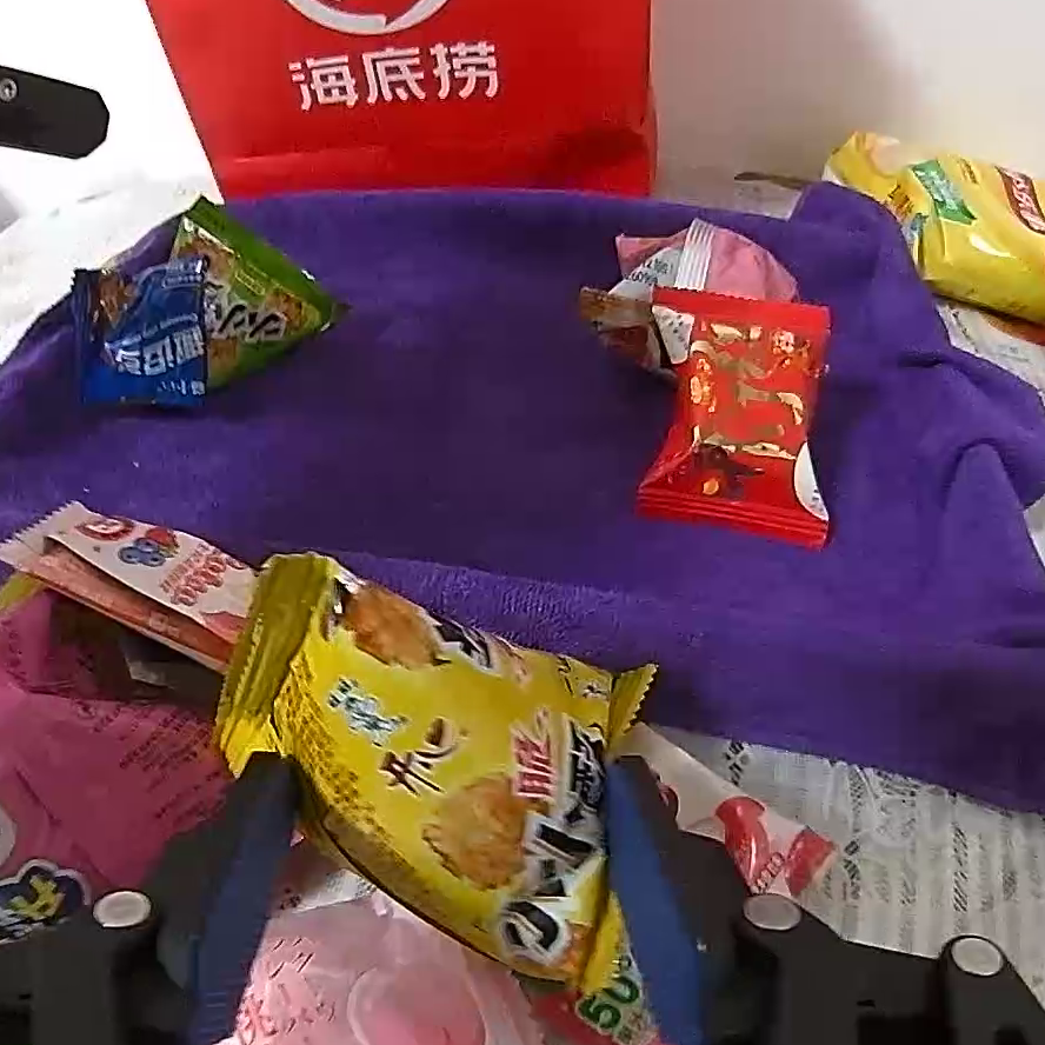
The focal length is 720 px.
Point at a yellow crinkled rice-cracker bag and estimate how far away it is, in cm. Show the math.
Location: (448, 749)
Endpoints: (393, 895), (482, 633)
Span in pixels = sqrt((482 - 393)^2 + (895 - 633)^2) = 277 px
Real span ≈ 4.6 cm
Depth = focal length * real span / span in pixels = 720 * 4.6 / 277 = 12.0 cm
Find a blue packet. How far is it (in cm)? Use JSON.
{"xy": [141, 328], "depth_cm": 22.0}
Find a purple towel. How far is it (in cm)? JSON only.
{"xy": [456, 440], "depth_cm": 22.8}
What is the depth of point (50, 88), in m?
0.115
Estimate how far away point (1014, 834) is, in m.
0.132
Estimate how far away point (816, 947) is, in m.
0.067
